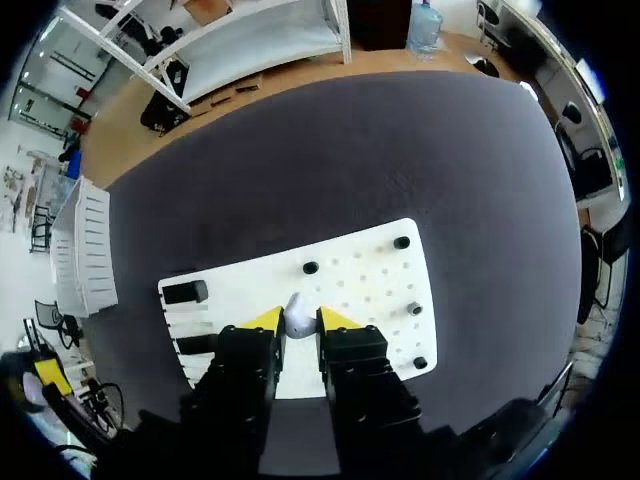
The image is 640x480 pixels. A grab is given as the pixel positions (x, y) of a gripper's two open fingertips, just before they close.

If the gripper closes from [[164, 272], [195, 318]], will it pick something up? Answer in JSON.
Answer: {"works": true}

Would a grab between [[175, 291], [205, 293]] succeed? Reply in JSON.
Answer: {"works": false, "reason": "too_narrow"}

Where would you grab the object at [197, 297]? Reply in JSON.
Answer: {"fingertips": [[185, 272], [193, 310]]}

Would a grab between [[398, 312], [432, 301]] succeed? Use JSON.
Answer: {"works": false, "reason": "slips"}

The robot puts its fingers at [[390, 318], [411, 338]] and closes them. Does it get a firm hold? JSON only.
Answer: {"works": false, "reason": "misses"}

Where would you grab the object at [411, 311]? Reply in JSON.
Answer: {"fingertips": [[404, 296], [424, 318]]}

